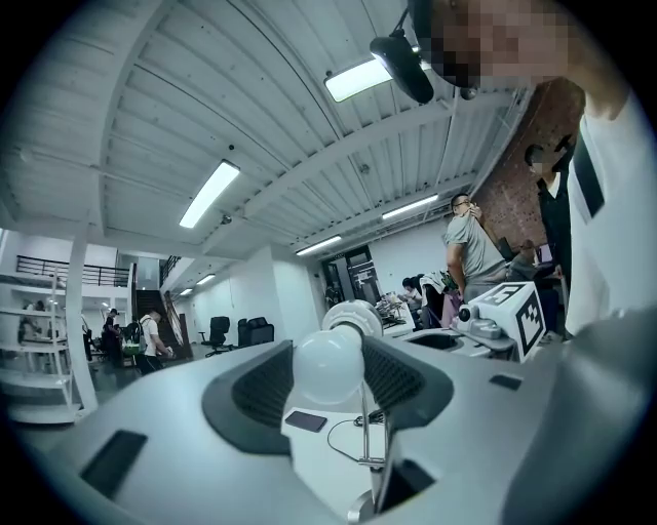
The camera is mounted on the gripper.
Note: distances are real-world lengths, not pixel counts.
d(the spot at (x=426, y=201), the spot at (x=190, y=310)): 8.23 meters.
d(the spot at (x=439, y=320), the spot at (x=392, y=158)): 2.56 meters.
d(the spot at (x=346, y=170), the spot at (x=373, y=196)): 1.17 meters.
